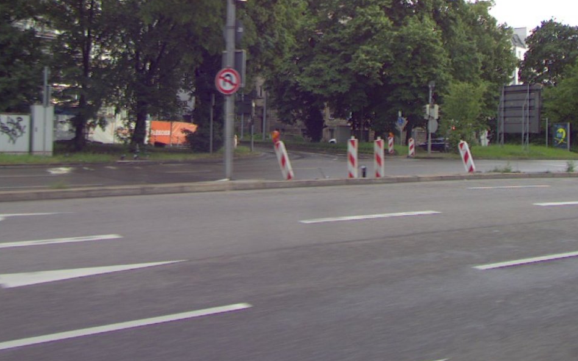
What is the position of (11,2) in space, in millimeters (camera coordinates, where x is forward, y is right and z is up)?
(26247, -12993, 7973)

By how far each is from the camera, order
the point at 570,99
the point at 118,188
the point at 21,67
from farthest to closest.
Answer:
the point at 570,99
the point at 21,67
the point at 118,188

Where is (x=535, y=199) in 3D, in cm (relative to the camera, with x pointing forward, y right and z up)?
(1260, 476, -31)

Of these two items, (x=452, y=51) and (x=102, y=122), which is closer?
(x=102, y=122)

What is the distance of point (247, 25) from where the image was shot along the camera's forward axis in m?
29.0

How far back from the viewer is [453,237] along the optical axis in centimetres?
826

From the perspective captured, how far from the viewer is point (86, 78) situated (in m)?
26.9

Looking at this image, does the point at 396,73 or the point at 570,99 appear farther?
the point at 570,99

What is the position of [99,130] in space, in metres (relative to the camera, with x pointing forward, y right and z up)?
(41.79, -13.67, 3.40)

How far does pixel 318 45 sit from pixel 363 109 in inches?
318

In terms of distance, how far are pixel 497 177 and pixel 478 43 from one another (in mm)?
54303

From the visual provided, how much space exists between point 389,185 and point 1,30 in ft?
67.3

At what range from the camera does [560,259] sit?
7.29 meters

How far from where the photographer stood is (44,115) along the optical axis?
26.3 metres

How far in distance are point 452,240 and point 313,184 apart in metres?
6.14

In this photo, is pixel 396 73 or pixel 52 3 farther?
pixel 396 73

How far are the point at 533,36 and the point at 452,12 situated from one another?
31735mm

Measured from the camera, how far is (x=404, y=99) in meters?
50.4

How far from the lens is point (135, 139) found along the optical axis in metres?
30.1

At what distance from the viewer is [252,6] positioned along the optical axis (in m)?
30.6

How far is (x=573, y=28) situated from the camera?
80.8 m

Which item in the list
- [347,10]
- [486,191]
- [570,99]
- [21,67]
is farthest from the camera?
[570,99]

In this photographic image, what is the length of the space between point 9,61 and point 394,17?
119 ft
